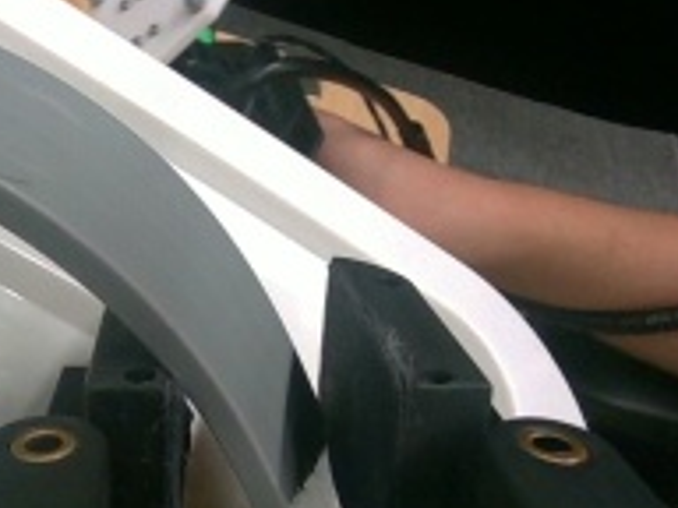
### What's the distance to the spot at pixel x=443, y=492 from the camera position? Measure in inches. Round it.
Looks like 3 in.

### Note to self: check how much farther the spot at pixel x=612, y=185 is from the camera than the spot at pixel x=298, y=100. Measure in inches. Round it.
The spot at pixel x=612, y=185 sits 56 in further back.

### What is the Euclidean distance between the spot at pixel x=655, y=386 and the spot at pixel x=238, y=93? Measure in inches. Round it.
Approximately 10 in.

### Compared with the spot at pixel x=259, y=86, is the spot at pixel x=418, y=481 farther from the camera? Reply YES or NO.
NO.

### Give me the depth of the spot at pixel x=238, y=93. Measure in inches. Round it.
It's roughly 10 in from the lens.

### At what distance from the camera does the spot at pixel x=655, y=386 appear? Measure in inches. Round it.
I'd estimate 16 in.

